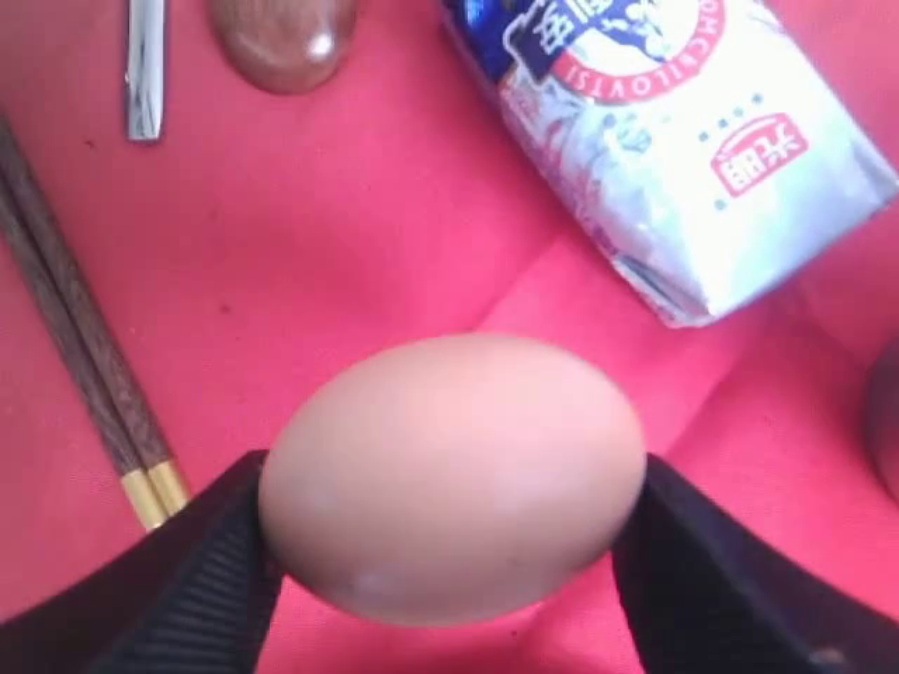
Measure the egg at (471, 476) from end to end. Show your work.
Real span ~ 5.6 cm
Endpoints: (260, 515), (643, 445)
Apparent span = sqrt((643 - 260)**2 + (515 - 445)**2) = 389 px
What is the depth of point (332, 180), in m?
0.185
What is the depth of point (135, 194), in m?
0.190
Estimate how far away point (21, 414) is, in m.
0.184
